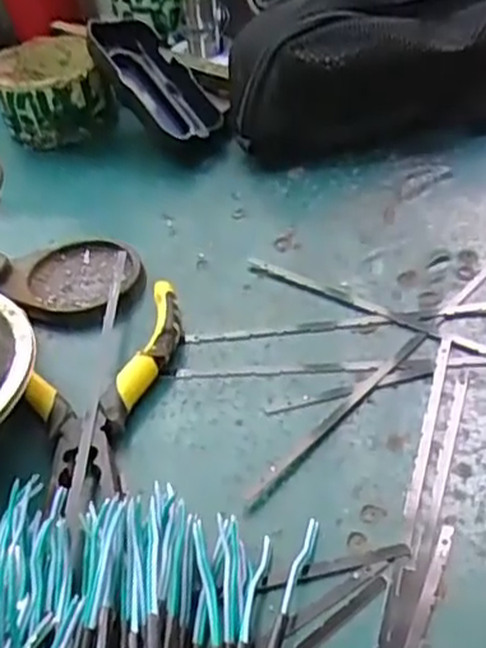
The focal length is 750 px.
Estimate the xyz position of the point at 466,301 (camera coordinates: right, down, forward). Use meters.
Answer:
(0.116, -0.011, 0.387)

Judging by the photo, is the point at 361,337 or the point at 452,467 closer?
the point at 452,467

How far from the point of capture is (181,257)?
1.437 ft

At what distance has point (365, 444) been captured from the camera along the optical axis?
32.5 cm

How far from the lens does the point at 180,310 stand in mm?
398

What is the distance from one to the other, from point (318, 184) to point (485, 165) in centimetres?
10.4

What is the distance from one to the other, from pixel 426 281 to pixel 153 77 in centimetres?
25.7

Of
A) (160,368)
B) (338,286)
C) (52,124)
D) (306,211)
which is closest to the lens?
(160,368)

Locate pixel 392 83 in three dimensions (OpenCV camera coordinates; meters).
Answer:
(0.093, -0.148, 0.475)

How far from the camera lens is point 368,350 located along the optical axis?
368mm

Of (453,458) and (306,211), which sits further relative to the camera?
(306,211)

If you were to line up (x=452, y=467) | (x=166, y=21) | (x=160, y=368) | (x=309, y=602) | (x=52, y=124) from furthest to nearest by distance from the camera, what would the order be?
(x=166, y=21)
(x=52, y=124)
(x=160, y=368)
(x=452, y=467)
(x=309, y=602)

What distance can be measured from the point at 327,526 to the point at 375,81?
11.69 inches

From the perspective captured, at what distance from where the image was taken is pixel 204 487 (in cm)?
31.3

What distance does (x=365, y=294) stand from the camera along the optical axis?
1.306 feet

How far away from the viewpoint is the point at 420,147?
486mm

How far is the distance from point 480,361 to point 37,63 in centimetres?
39.8

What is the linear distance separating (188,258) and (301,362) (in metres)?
0.11

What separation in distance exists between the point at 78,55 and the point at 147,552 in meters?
0.41

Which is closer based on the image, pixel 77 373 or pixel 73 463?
pixel 73 463

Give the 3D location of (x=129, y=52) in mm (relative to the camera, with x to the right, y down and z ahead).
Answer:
(-77, -183, 532)

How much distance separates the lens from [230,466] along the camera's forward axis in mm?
321

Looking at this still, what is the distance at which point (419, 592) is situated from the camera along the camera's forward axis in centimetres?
26.8
